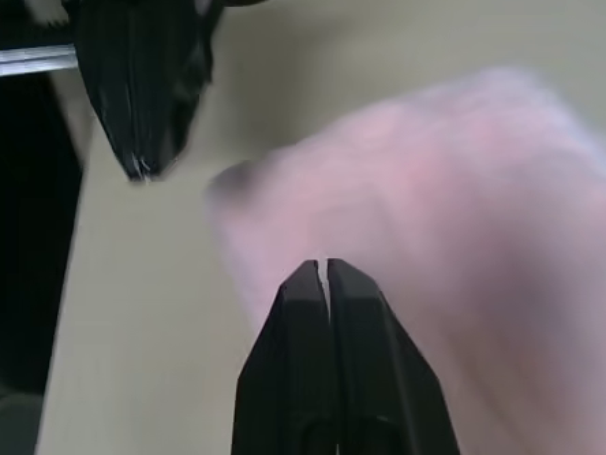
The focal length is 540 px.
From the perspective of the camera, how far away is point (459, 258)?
20.7 centimetres

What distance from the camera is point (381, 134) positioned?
9.22 inches

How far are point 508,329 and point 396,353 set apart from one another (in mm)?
118

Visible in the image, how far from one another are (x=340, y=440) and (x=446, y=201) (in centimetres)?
15.3

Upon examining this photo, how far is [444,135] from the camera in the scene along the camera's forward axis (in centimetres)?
23.1

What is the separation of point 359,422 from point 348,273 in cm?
4.0

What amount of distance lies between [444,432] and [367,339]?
0.069 ft

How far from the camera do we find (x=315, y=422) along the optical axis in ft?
0.255

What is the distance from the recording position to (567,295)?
0.194 m

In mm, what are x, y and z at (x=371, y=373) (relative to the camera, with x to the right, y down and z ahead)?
(11, 23, 86)

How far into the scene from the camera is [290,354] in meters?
0.091

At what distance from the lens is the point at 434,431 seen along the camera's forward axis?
0.078m

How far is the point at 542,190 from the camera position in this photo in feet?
0.698

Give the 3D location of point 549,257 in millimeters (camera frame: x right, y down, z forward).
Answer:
(91, 11, 201)

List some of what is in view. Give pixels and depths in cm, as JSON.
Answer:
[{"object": "towel", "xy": [492, 249], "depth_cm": 20.7}]
